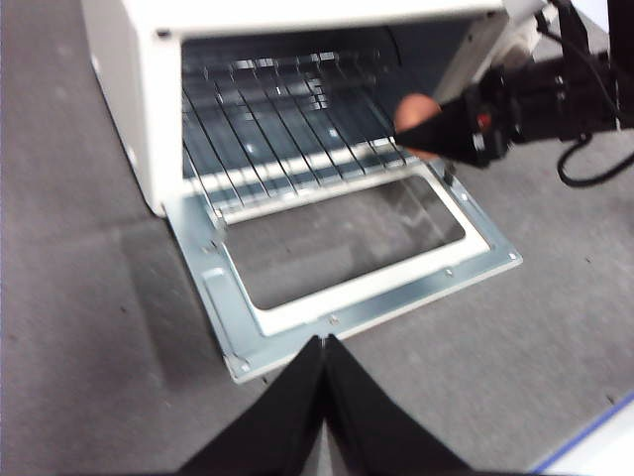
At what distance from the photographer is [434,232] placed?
1.589ft

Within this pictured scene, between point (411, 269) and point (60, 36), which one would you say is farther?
point (60, 36)

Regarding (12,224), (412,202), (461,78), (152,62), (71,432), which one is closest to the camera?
(152,62)

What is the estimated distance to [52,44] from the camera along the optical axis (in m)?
0.496

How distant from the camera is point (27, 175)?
0.398m

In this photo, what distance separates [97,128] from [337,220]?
0.834ft

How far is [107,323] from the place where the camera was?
0.343 metres

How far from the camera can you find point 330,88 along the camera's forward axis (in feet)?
1.775

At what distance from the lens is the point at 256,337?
327mm

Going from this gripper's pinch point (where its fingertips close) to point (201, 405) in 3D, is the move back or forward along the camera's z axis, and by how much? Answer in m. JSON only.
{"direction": "forward", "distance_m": 0.205}

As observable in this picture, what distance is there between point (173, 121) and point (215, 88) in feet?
0.687

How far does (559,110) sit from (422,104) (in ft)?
0.413

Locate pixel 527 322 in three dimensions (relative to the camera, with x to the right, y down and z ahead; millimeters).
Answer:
(200, 83, 446)

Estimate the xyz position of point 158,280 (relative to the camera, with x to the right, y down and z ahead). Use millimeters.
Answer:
(-138, 35, 375)

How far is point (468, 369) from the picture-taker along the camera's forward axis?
0.399 metres

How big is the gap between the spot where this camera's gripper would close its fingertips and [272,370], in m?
0.247

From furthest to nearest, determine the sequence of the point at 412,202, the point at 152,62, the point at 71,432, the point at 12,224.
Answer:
1. the point at 412,202
2. the point at 12,224
3. the point at 71,432
4. the point at 152,62

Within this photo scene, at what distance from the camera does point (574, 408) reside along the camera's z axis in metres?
0.404

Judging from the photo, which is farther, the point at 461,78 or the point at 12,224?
the point at 461,78

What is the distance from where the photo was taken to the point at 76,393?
1.021 ft

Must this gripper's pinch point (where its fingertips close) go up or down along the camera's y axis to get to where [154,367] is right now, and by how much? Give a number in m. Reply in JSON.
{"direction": "down", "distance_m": 0.066}

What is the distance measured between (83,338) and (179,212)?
11.9cm

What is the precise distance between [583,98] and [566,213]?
27.3 cm

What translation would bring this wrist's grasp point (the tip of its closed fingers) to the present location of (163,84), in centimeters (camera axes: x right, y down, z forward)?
(-9.8, -12.3, 15.0)

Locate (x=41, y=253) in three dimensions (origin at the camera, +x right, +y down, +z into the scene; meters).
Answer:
(-0.226, 0.012, 0.361)

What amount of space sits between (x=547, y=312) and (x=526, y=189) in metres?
0.174

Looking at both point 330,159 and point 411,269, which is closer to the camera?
point 411,269
